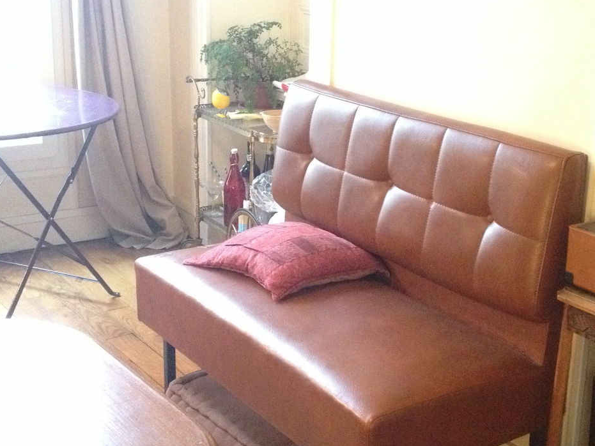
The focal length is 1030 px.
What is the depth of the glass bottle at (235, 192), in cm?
404.9
